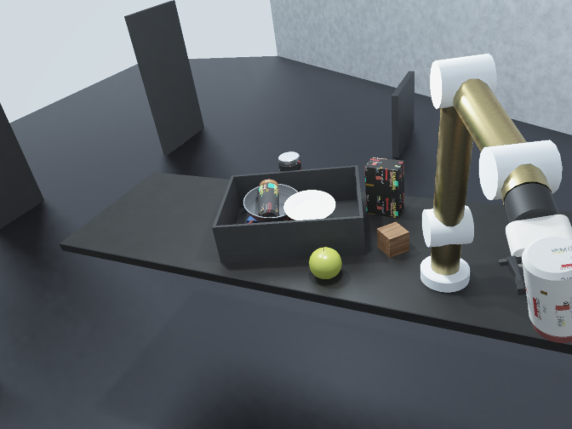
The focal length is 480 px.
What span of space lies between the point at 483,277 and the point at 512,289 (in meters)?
0.070

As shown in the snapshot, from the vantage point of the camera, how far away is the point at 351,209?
4.895ft

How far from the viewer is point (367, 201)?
56.84 inches

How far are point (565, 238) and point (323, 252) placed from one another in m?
0.681

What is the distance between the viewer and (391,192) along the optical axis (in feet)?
4.551

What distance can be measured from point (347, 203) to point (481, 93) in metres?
0.739

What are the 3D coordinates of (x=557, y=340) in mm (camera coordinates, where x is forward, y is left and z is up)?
(613, -340, -159)

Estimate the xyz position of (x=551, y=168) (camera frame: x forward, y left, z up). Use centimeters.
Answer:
(72.8, -39.5, 6.8)

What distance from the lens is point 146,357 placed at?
1986 millimetres

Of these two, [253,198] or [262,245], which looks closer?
[262,245]

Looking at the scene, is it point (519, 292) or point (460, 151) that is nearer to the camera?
point (519, 292)

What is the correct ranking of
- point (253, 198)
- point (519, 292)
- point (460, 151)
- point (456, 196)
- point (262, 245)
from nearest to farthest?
point (519, 292), point (460, 151), point (456, 196), point (262, 245), point (253, 198)

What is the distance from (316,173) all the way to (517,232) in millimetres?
883

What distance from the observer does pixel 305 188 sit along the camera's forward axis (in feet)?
5.027

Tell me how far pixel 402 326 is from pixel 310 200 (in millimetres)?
854

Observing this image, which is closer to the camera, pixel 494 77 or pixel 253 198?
pixel 494 77

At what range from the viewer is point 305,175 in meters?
1.508

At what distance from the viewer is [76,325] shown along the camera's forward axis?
2.214 meters

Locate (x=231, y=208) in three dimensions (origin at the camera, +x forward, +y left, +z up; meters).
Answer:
(1.469, 0.169, 0.017)

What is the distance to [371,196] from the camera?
1.427 m

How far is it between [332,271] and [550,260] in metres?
0.672

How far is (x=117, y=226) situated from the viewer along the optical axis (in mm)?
1598

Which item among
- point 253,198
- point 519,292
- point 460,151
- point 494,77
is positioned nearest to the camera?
point 519,292
